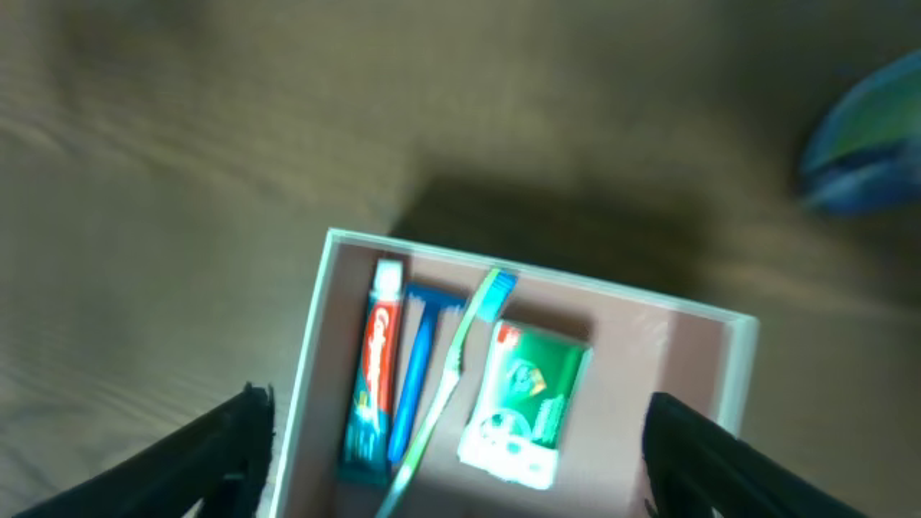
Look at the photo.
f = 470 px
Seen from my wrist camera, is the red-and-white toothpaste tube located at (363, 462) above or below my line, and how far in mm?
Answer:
173 millimeters down.
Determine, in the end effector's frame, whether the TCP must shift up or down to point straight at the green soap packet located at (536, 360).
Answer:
Go down.
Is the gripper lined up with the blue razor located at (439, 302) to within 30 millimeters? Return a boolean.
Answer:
False
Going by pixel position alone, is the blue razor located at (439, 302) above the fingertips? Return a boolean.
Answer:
True.
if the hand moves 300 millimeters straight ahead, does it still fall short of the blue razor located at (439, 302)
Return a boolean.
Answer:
False
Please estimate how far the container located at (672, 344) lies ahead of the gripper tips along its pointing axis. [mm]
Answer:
162 millimeters in the pointing direction.
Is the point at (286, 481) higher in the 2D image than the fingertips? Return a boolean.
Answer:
False.
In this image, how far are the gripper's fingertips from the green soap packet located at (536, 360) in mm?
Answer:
Close to 178 millimeters.
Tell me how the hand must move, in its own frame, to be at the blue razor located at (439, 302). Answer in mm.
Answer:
The gripper should go 12 millimeters to the left, 77 millimeters down and 183 millimeters forward.
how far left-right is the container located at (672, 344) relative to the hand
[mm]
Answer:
Best guess: 129 millimeters to the right.
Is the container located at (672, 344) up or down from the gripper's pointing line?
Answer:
For pointing at the container located at (672, 344), the required vertical shift in the gripper's own frame is down.
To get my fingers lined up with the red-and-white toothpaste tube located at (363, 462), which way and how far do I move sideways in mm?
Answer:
That's 61 millimeters to the left.
